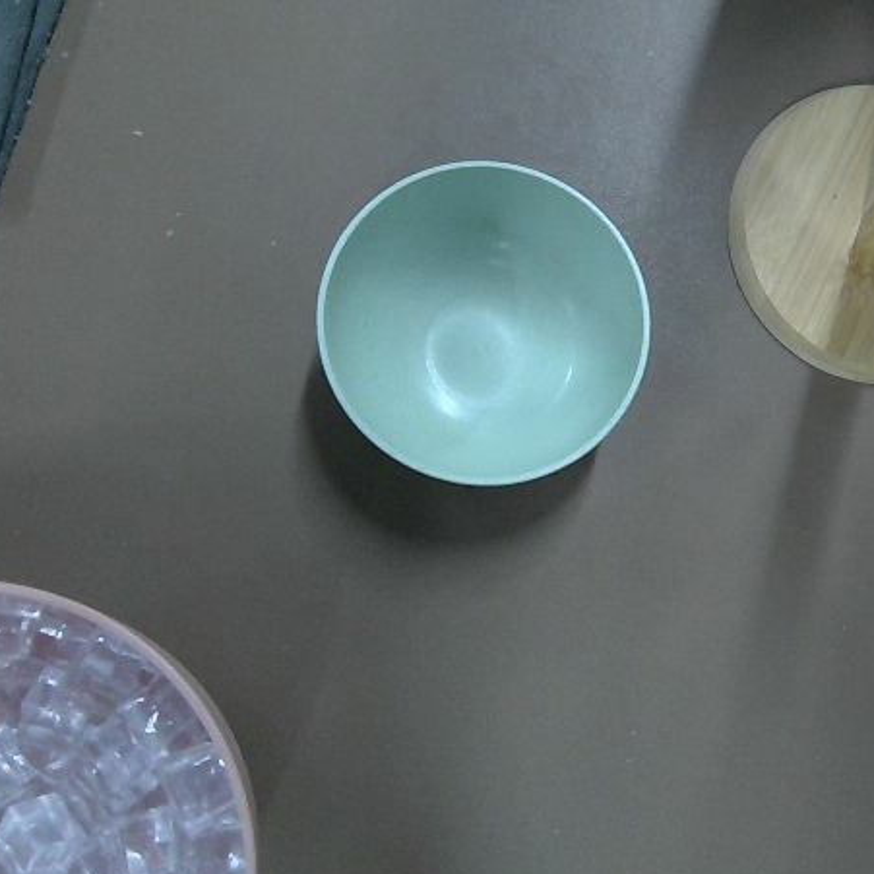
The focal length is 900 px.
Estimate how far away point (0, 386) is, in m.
0.392
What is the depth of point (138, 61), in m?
0.416
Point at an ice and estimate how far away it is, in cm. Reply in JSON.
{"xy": [35, 842], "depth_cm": 32.0}
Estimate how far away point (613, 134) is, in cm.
43.8
